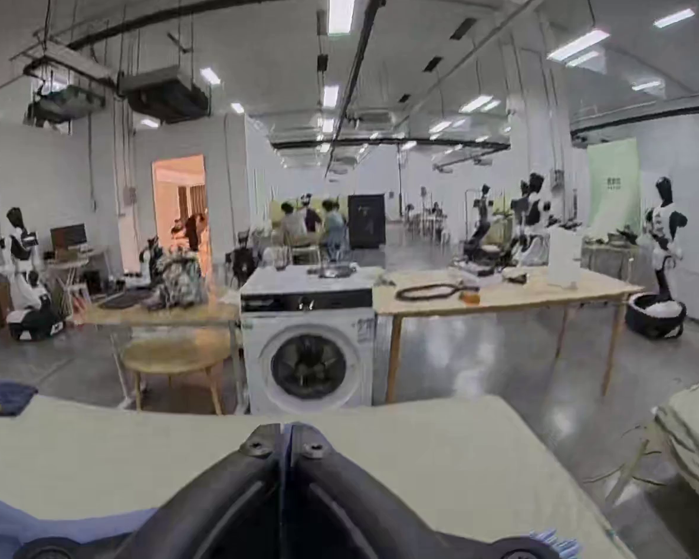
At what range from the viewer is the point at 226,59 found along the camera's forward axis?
6.755m

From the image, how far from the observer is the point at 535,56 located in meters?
5.095

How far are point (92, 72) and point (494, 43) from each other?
23.840 ft

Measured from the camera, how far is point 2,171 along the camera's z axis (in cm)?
280.6

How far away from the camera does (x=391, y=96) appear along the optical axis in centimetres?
859.8

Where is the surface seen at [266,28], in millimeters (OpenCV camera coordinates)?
(-1503, -5424, 5744)

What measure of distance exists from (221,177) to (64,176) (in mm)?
3003

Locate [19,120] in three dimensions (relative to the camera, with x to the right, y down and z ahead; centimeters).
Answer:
(-542.5, -283.2, 329.9)

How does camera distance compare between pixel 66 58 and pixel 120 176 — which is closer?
pixel 66 58

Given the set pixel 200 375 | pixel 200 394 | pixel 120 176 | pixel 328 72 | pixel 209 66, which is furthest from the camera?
pixel 328 72

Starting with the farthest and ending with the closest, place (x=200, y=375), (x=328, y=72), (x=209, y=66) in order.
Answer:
(x=328, y=72) > (x=209, y=66) > (x=200, y=375)

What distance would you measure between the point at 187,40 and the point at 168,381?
7.217 metres

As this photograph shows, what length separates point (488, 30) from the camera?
5971mm

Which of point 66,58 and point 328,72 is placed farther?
point 328,72

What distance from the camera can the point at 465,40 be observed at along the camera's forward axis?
6.683 metres

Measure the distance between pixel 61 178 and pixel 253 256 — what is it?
4.583 meters

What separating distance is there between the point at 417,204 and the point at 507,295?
22.526 feet

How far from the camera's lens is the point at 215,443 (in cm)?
82.5

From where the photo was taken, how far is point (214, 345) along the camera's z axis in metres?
1.813

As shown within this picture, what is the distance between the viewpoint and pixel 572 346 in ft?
8.714

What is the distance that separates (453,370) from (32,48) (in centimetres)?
645.3

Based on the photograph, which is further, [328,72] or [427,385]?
[328,72]

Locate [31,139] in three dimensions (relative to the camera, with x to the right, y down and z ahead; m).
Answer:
(-4.928, -2.341, 3.342)
